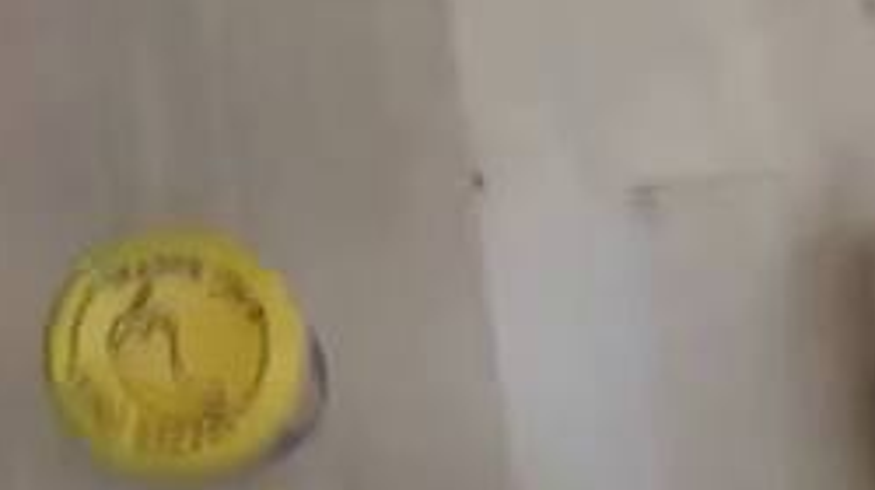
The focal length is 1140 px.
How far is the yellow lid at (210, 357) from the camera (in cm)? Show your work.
Actual span ≈ 4.7 cm
Edge pixels: (50, 357), (306, 357)
Span in pixels = 306 - 50 = 256 px
Depth = focal length * actual span / span in pixels = 1140 * 4.7 / 256 = 20.9 cm
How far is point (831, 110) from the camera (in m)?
0.355
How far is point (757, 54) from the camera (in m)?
0.353
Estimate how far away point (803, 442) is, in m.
0.345
